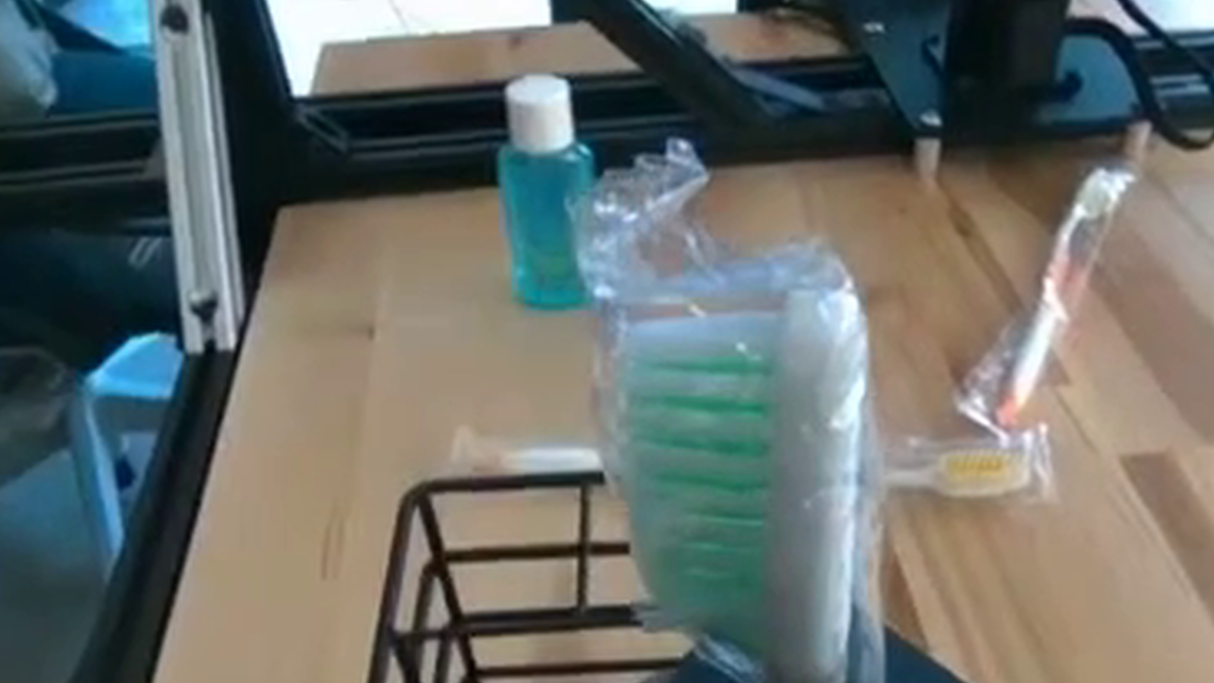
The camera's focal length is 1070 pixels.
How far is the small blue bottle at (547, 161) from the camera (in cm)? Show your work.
Real span ~ 9.3 cm
Edges: (547, 77), (547, 308)
Apparent span = 308 - 77 = 231 px
Distance = focal length * real span / apparent span = 1070 * 9.3 / 231 = 43.1 cm
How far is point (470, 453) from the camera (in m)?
0.377
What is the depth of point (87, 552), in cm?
146.6
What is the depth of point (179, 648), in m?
0.322
